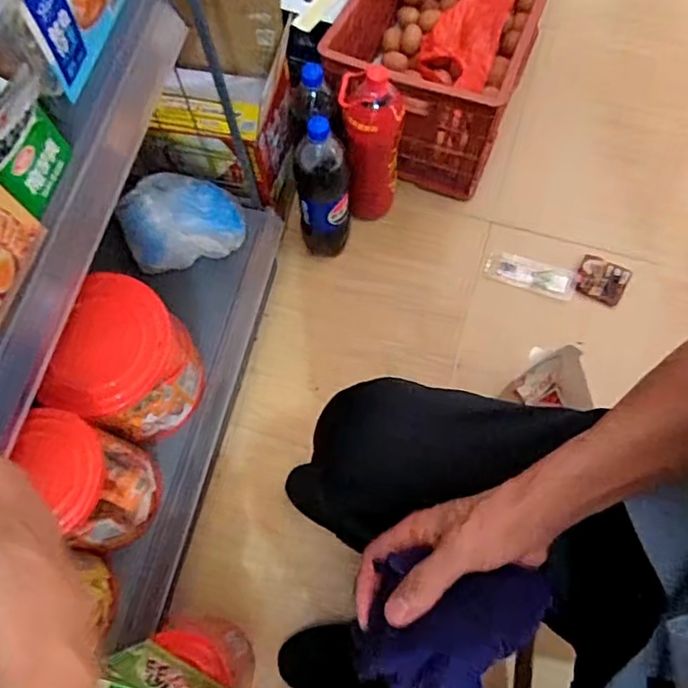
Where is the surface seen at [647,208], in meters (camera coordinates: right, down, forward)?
(0.568, -0.254, 1.097)

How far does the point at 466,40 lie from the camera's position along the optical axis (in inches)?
41.72

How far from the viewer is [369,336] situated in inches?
38.67

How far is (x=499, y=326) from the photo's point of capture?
39.15 inches

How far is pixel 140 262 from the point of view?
84.5 cm

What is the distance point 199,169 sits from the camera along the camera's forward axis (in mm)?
880

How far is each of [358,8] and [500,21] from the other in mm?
261

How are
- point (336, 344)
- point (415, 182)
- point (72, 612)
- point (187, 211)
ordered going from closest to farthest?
1. point (72, 612)
2. point (187, 211)
3. point (336, 344)
4. point (415, 182)

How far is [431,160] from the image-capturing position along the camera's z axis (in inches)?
40.76

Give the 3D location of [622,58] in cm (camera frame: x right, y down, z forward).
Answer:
(54.4, -56.0, 114.5)

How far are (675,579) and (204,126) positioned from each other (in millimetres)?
760

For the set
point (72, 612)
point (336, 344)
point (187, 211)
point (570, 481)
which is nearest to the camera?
point (72, 612)

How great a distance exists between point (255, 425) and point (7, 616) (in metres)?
0.73

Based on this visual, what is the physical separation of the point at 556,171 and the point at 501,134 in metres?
0.13

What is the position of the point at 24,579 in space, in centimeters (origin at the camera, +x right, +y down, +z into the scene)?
(-12.5, 9.2, 22.0)

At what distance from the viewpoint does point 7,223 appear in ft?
1.34

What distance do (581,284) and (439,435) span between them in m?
0.67

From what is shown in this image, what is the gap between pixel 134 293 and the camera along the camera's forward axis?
0.65 metres

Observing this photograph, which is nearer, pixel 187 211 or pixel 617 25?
pixel 187 211

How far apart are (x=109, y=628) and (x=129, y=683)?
0.546ft

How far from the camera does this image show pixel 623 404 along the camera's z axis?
1.301 ft

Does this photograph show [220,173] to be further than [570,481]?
Yes
